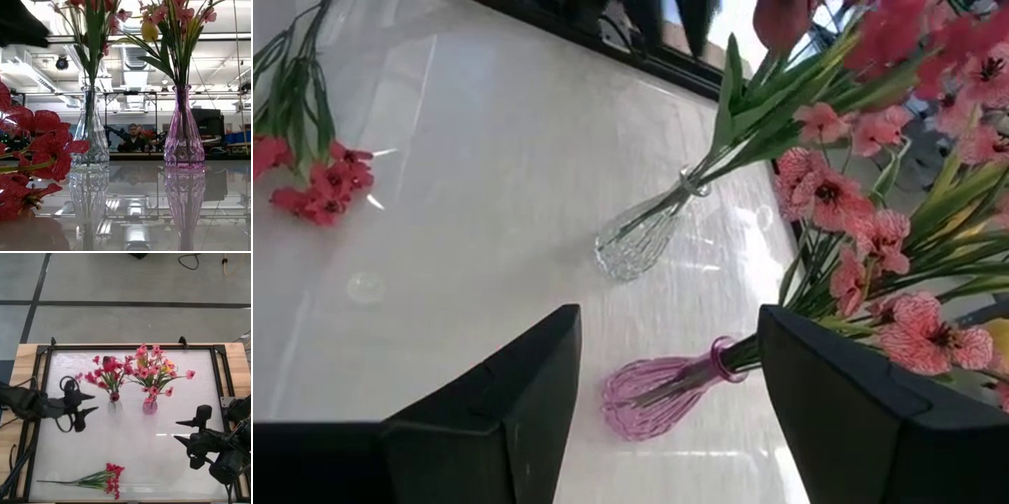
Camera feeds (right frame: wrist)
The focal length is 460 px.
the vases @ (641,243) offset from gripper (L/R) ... Left by 0.5 inches
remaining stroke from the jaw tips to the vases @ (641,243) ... 14.4 inches
